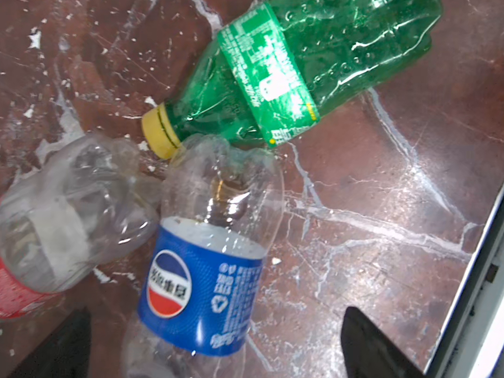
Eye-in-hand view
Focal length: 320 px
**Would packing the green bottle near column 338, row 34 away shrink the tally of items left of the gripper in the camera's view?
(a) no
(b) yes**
a

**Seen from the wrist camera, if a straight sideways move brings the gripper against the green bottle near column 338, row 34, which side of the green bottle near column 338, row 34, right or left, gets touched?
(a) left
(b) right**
a

